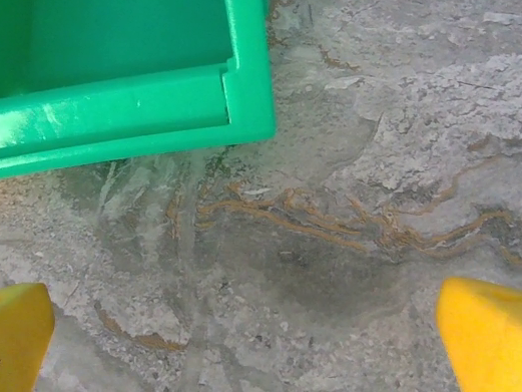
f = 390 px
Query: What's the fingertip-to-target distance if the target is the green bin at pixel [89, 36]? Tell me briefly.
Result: Around 0.150 m to the green bin.
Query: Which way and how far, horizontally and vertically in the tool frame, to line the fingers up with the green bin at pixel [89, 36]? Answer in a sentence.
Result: Move the gripper 0.073 m to the left and 0.042 m up.
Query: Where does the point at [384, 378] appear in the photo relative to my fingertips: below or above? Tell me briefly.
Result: In the photo, the point at [384, 378] is below the fingertips.
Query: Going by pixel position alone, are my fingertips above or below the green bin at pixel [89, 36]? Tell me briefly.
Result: In the camera image, the fingertips are below the green bin at pixel [89, 36].
